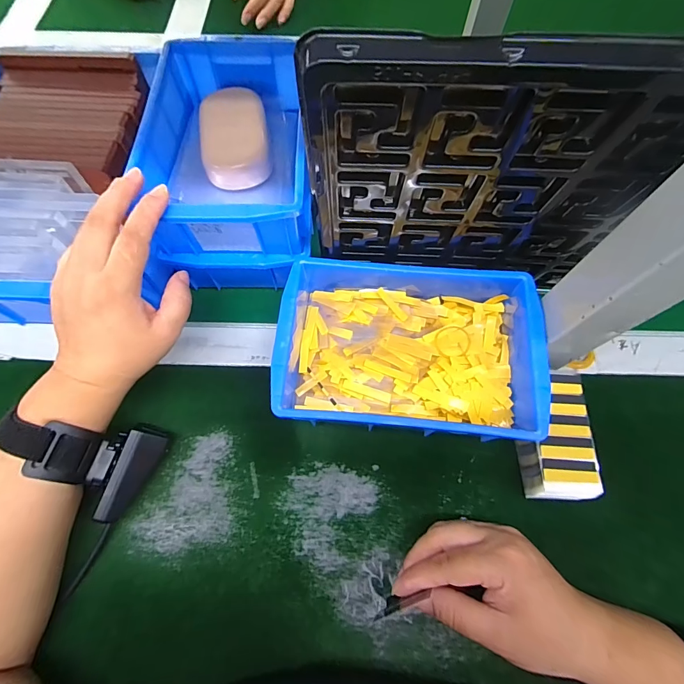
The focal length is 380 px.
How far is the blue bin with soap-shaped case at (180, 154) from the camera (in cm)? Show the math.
Opposite edges: (219, 37), (219, 253)
Real size ≈ 18.7 cm
Size in the image = 253 - 37 = 216 px
Depth = focal length × real size / size in the image = 380 × 18.7 / 216 = 32.9 cm
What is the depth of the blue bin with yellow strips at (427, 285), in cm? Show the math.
Opposite edges: (273, 347), (549, 366)
Real size ≈ 23.4 cm
Size in the image = √((549 - 273)² + (366 - 347)²) = 277 px
Depth = focal length × real size / size in the image = 380 × 23.4 / 277 = 32.1 cm
